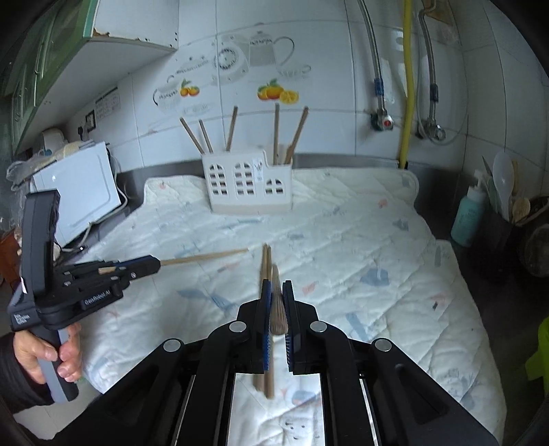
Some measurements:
Between pixel column 416, row 262 and pixel column 308, row 390, what's closest to the camera?
Pixel column 308, row 390
What distance separates pixel column 142, row 332 from the camera?
Approx. 8.2 inches
How far is pixel column 224, row 95 from me, looking through this camera?
Approx. 17.6 inches
what depth is pixel column 439, row 163 at
Approx. 15.7 inches
Which sits in front relative to the camera, pixel column 406, row 285 or pixel column 153, row 73?
Pixel column 406, row 285
So how far is pixel column 416, row 262 from pixel column 439, row 163?
Approx. 12.8 inches
